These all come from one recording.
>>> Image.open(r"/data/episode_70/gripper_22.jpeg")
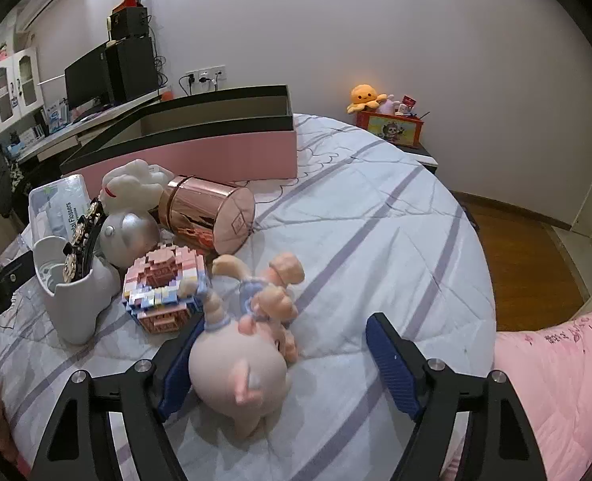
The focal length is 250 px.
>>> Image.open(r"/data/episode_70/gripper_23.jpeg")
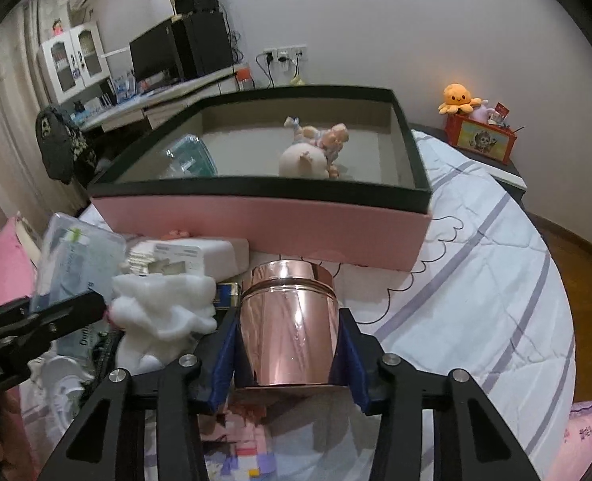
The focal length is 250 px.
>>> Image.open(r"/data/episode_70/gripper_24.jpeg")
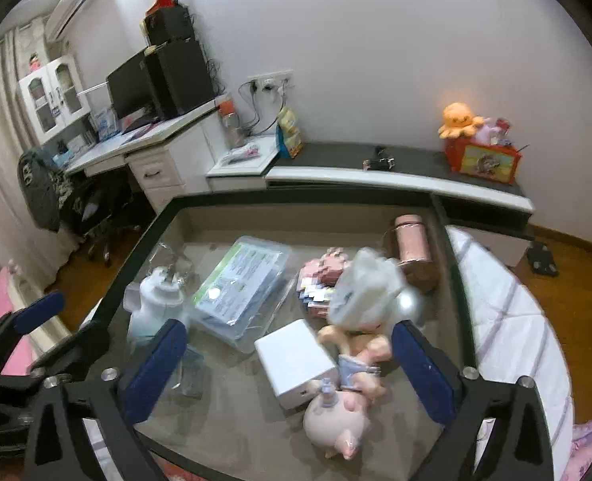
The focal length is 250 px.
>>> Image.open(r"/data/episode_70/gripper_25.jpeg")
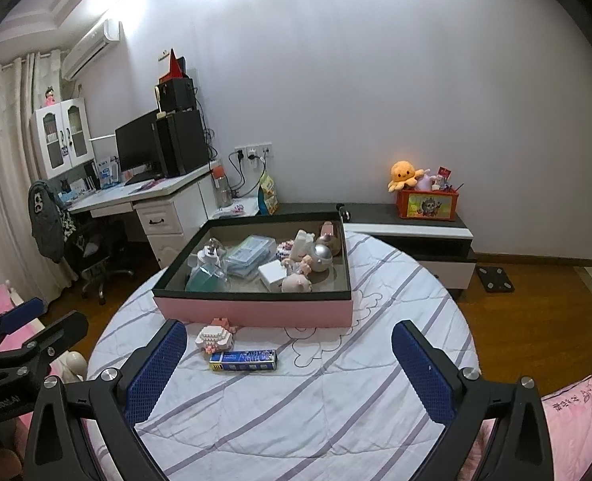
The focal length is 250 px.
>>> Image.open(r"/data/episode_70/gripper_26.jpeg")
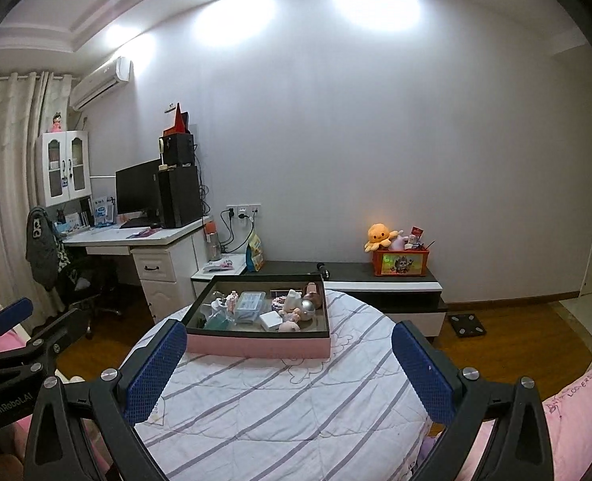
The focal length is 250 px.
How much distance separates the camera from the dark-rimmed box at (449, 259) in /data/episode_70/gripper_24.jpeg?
Its depth is about 0.153 m.
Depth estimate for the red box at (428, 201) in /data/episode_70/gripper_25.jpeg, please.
Depth: 1.142 m.
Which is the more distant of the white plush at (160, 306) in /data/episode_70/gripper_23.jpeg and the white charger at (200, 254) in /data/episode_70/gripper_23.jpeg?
The white charger is deeper.
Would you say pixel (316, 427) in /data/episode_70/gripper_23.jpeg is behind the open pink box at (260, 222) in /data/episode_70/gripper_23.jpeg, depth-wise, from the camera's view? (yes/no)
No
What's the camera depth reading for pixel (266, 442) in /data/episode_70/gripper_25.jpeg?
Pixel (266, 442) in /data/episode_70/gripper_25.jpeg sits about 0.172 m away.
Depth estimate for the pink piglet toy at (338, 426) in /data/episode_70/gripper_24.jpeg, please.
0.097 m from the camera.
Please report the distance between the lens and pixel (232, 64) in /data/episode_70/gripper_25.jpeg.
I'd say 1.172 m.
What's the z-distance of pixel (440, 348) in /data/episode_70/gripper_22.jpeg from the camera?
Estimated at 0.101 m.
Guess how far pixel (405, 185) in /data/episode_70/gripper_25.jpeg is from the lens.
Depth: 1.170 m.
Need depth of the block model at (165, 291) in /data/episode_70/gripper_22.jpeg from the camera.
Around 0.108 m.
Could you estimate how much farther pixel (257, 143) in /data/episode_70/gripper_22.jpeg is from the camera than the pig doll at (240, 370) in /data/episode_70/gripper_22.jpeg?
The gap is 0.131 m.
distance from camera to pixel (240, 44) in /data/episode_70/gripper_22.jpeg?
About 0.989 m from the camera.
